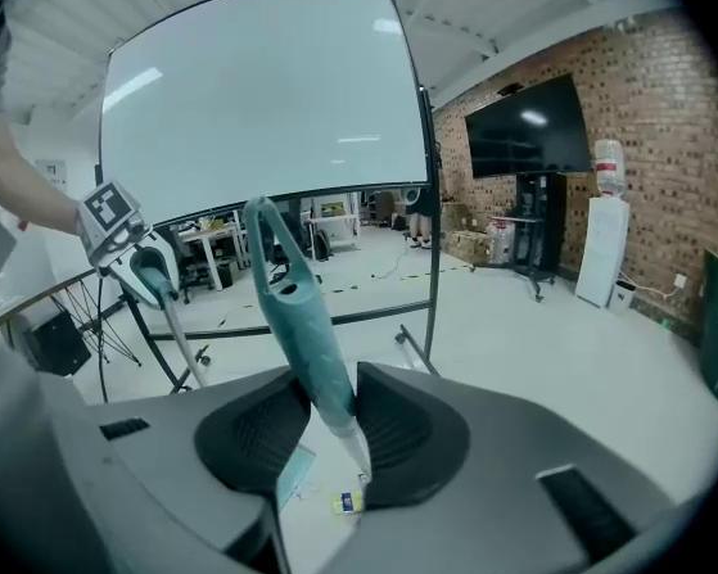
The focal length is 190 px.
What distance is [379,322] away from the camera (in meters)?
1.310

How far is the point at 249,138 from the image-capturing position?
1.326ft

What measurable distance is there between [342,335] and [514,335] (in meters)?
1.052

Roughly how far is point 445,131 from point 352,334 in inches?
134.30

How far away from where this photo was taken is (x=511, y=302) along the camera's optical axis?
1338 millimetres

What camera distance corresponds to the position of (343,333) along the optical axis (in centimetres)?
123.8

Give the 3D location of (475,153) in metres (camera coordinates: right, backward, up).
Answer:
(1.205, -1.560, 1.290)

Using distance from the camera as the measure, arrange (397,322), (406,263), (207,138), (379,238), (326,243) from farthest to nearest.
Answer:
(379,238) > (326,243) > (406,263) > (397,322) > (207,138)

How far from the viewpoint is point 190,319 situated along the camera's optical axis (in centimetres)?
148.1

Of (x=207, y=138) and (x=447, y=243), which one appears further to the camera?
(x=447, y=243)

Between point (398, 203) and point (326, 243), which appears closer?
point (326, 243)

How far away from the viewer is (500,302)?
1359 mm

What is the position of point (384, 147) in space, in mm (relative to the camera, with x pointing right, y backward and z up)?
(85, -494, 410)

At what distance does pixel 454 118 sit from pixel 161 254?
3650 millimetres

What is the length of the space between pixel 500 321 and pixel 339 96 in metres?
1.457

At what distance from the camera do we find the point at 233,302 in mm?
1763

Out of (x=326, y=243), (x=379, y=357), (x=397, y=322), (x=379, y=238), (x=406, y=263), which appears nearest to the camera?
(x=379, y=357)

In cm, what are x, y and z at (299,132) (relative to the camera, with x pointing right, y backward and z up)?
(-15.7, -43.2, 43.0)

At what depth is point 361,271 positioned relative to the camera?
7.328 ft

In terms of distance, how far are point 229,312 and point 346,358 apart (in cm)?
126.7

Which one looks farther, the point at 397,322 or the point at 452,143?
the point at 452,143

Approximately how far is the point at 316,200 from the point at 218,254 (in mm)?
1851

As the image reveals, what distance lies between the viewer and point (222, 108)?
341 mm
